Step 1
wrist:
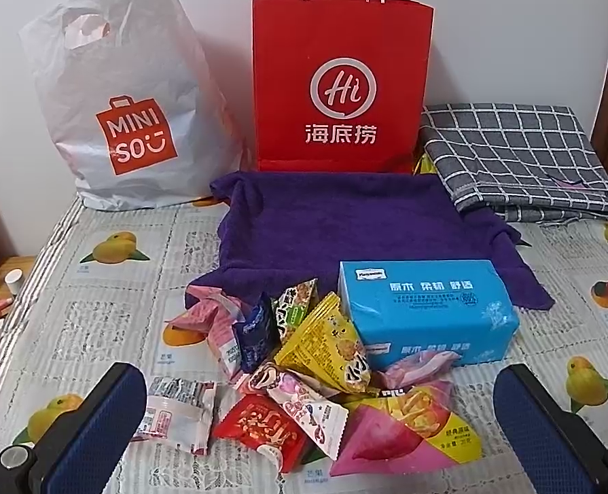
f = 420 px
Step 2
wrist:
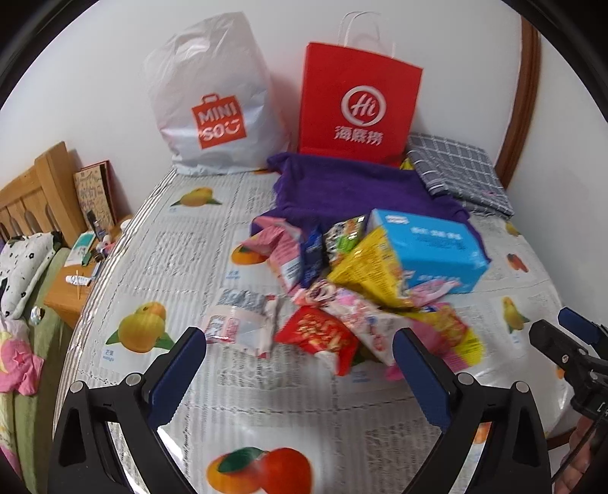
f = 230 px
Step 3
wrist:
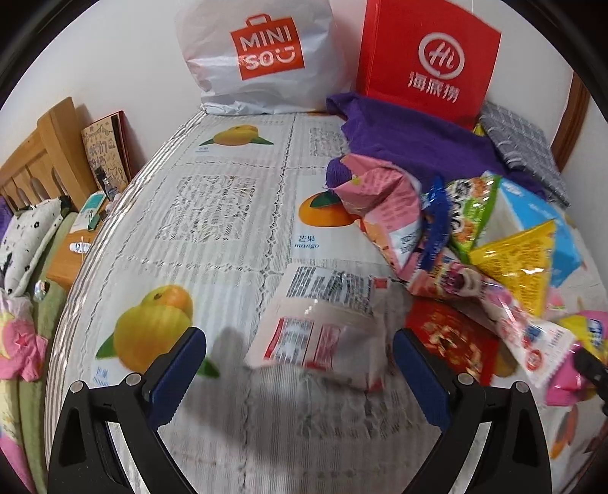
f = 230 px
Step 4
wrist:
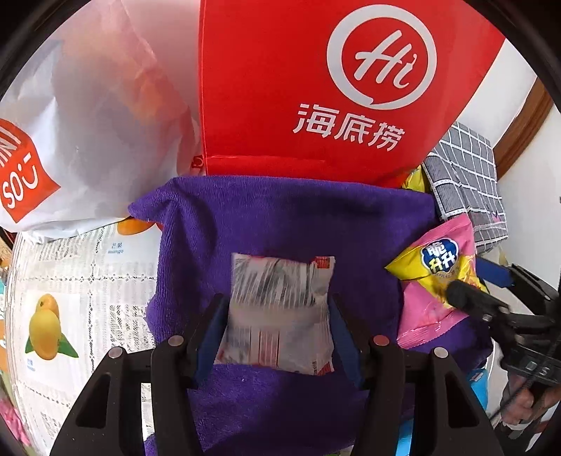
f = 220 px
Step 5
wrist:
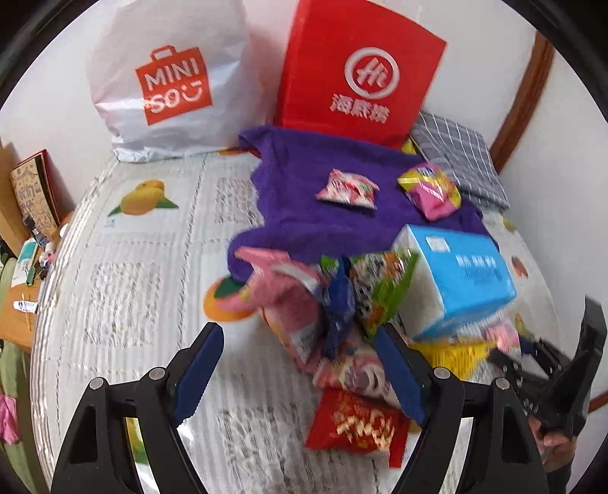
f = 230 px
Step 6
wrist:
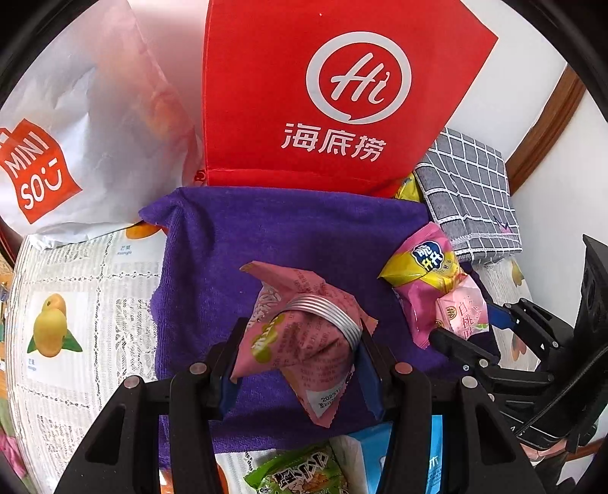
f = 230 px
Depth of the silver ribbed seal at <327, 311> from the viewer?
about 89 millimeters

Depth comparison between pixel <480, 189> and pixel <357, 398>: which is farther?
pixel <480, 189>

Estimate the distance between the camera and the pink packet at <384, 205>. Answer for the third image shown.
about 143 millimeters

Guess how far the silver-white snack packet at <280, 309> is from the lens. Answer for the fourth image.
about 98 millimeters

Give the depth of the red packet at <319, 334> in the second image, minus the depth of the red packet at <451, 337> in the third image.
90 millimeters

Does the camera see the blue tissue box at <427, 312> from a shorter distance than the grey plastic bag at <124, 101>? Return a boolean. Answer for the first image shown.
true

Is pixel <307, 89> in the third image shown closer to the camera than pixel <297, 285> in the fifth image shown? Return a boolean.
false

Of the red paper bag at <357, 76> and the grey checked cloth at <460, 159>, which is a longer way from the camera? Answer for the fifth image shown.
the grey checked cloth

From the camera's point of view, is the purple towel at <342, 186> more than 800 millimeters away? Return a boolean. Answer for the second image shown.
false

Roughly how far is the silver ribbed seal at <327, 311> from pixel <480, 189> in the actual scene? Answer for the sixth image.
about 420 millimeters

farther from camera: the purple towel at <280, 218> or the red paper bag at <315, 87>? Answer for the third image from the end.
the purple towel

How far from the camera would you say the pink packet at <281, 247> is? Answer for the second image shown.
about 240 millimeters

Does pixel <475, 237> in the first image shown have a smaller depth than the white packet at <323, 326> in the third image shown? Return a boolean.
false

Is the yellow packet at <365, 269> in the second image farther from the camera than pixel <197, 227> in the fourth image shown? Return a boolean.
true

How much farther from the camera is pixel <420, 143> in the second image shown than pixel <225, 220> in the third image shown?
307 millimeters

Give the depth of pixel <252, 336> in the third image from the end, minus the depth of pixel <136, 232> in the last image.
-100 millimeters

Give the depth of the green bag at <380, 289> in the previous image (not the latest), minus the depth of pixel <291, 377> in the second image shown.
-27 millimeters

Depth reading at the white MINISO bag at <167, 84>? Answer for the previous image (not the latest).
about 184 millimeters

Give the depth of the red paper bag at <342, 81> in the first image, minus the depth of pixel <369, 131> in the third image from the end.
355 millimeters

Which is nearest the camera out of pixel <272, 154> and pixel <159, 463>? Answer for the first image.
pixel <159, 463>

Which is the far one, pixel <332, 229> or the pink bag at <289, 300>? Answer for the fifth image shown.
pixel <332, 229>

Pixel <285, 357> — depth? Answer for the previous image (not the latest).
about 162 millimeters

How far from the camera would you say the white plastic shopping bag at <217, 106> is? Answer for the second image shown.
about 319 millimeters

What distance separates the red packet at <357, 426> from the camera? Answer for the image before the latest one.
about 121 millimeters

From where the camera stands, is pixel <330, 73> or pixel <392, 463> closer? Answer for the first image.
pixel <392, 463>

